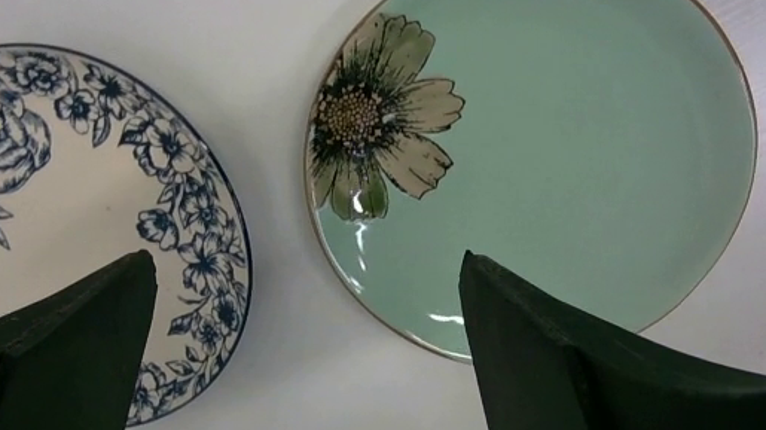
<question>Tell me how much farther the gripper must advance to line up with the blue-white floral plate seen at (26, 164). In centimeters, please.</question>
<answer>13.1 centimetres</answer>
<question>Verify: TCP axis passes within 3 centimetres of the flower seen at (374, 112).</question>
<answer>no</answer>
<question>Project the fingertip-to-flower seen at (374, 112) vector onto the approach axis: how long is it, in centimeters?</question>
<answer>12.7 centimetres</answer>
<question>Do we move right or left to line up with the blue-white floral plate seen at (26, 164)?</question>
<answer>left</answer>
